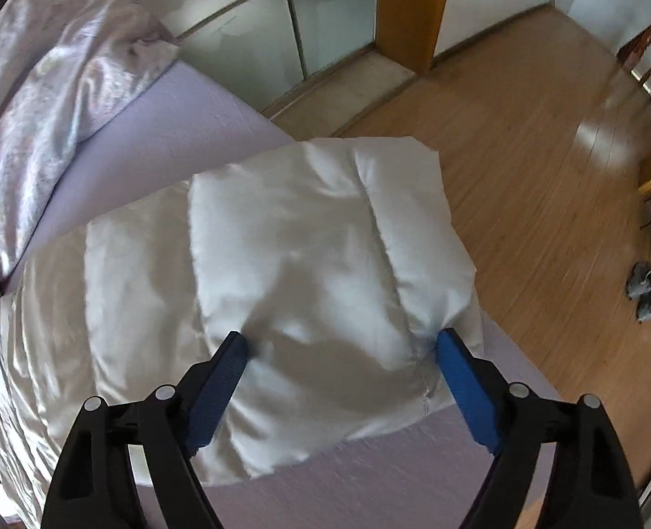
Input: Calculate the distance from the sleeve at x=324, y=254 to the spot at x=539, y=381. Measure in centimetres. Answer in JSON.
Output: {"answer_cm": 15.2}
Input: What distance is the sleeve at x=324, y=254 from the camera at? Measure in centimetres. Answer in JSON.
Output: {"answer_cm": 11.9}
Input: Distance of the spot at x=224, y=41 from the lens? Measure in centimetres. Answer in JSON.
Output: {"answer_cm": 63.9}
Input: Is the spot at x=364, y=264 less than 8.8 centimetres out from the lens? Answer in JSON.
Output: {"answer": false}
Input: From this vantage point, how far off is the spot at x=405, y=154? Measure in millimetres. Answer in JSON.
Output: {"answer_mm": 129}
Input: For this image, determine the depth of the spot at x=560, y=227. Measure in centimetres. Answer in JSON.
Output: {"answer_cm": 86.6}
